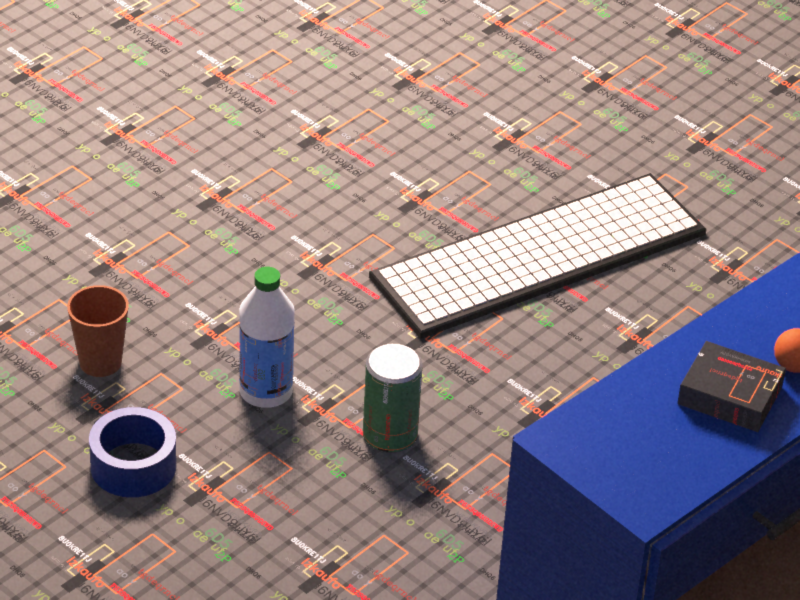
So is the keyboard located at (535,255) further from the camera than 2 metres, would you say? Return a boolean.
True

Is it pixel (693,591) or pixel (334,220) that's closer to the camera?
Pixel (693,591) is closer to the camera.

I need to know if pixel (514,563) is closer than 1 metre to the camera. Return a boolean.
False

Camera distance of the bottle located at (266,342) in meters?
Somewhere near 3.05 metres.

What distance separates pixel (370,357) from the camera in meters?
3.01 metres, roughly.

Say how far the keyboard located at (535,255) is from pixel (370,357). [meters]
That's roughly 0.39 metres.

need distance the can located at (392,398) to the bottle located at (266,342)
[meters]
That's roughly 0.17 metres.

For the log: distance between pixel (693,591) and pixel (262,330) in meters?
Somewhere around 0.61 metres.

